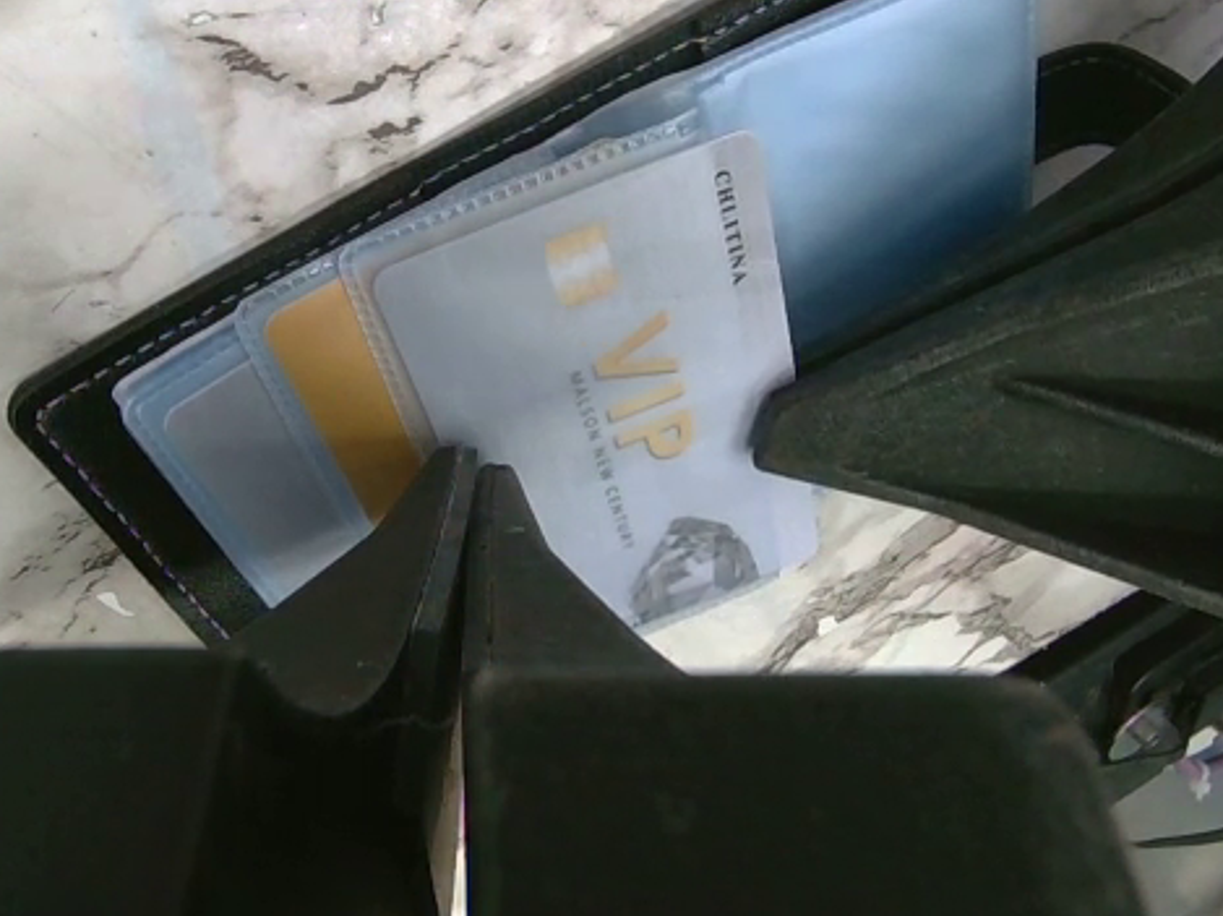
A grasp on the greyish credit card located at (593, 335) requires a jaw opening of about 6 cm.
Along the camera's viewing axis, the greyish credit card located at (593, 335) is 15 cm out.
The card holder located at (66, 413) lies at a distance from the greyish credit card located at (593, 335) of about 7 cm.
